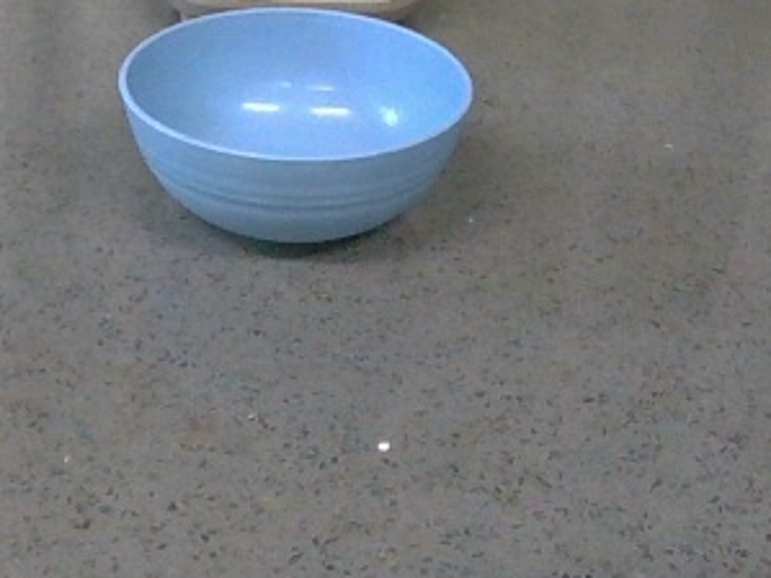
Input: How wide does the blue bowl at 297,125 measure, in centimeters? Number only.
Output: 11.7
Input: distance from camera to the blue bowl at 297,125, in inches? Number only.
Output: 18.0
